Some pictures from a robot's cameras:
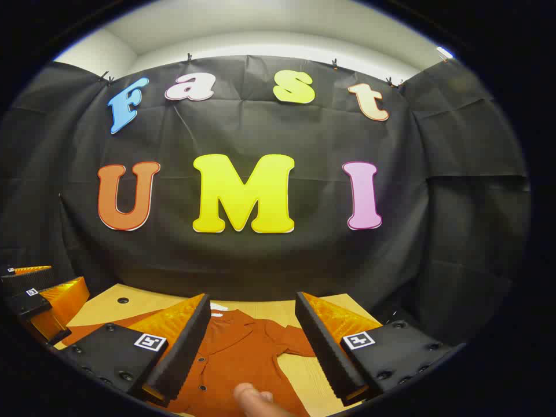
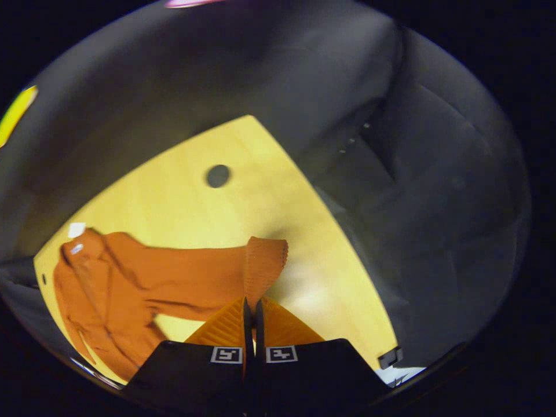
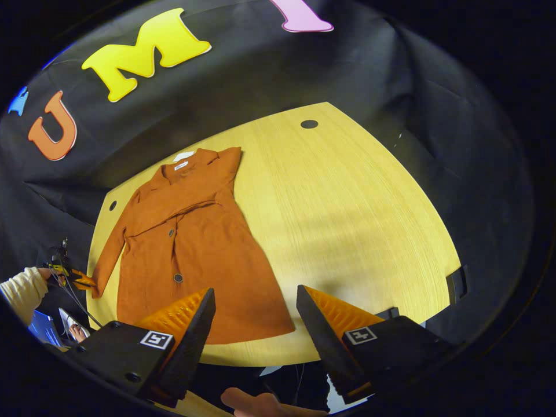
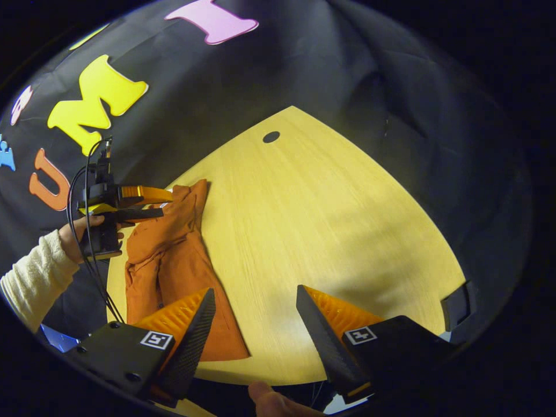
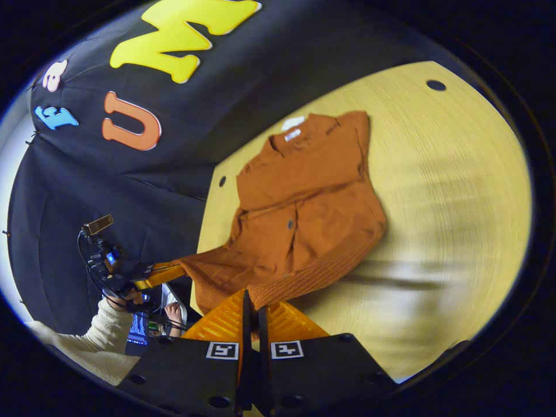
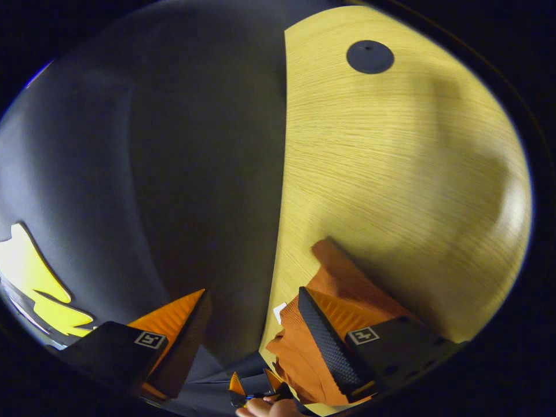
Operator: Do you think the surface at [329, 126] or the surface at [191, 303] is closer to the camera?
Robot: surface at [191, 303]
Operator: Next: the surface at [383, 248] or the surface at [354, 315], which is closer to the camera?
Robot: surface at [354, 315]
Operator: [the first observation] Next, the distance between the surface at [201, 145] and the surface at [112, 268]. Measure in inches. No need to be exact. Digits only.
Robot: 27
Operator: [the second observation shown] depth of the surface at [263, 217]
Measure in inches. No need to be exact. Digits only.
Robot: 12
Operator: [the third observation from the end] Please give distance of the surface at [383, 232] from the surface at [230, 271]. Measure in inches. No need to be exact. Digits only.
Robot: 11
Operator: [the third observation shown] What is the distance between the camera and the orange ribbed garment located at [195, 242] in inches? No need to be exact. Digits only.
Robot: 14
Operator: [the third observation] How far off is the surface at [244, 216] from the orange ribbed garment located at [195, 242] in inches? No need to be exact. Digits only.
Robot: 5
